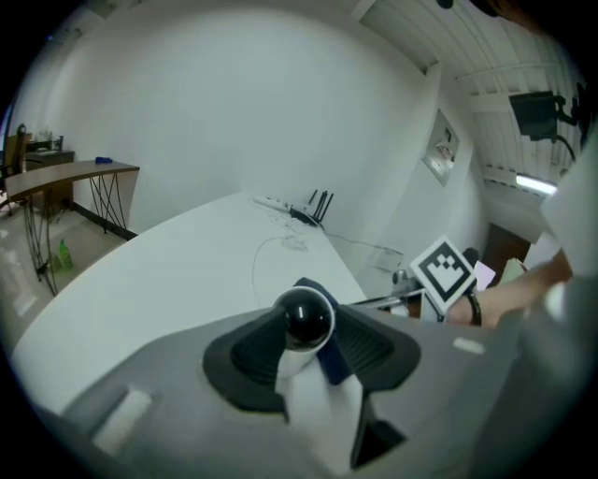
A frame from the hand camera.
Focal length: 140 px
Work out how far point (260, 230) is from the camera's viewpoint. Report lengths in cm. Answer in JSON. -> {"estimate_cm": 49}
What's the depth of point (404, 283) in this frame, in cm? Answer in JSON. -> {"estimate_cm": 16}
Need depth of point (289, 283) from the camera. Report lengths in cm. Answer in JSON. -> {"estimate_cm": 31}
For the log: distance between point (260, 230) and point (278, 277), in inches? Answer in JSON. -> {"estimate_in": 9}
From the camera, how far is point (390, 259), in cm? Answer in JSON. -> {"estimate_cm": 112}
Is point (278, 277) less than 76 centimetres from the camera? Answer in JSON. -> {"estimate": true}
